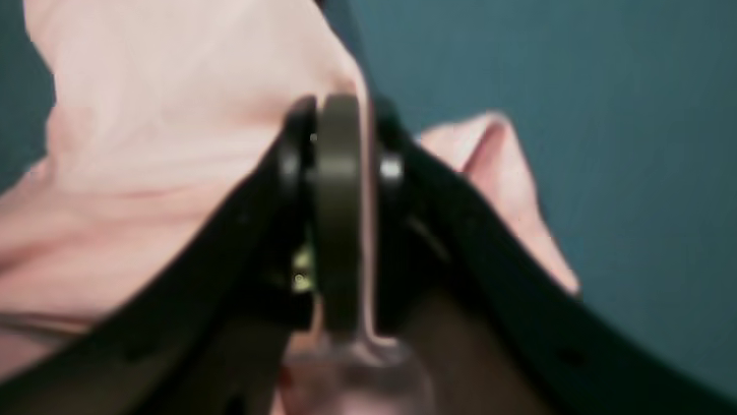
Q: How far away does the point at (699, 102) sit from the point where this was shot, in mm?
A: It's roughly 123 mm from the lens.
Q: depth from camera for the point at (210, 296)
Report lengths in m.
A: 0.068 m from the camera.
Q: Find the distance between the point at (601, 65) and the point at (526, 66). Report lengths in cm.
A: About 1.9 cm, straight-line.
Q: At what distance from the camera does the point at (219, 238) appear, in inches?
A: That's 3.1 in.
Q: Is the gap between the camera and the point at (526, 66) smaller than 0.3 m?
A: Yes
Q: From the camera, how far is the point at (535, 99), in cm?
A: That's 14.5 cm.
